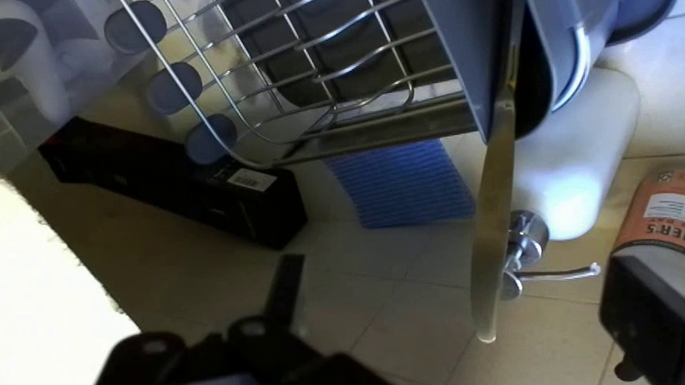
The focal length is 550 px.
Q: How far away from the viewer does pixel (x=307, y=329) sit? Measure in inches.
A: 22.7 in
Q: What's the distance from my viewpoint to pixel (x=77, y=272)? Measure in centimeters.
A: 24.6 cm
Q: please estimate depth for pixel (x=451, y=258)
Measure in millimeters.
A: 566 mm
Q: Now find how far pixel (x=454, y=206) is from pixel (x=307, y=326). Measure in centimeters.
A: 20.1 cm
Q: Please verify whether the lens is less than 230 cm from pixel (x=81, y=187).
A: Yes
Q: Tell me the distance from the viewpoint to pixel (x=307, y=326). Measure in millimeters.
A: 579 mm
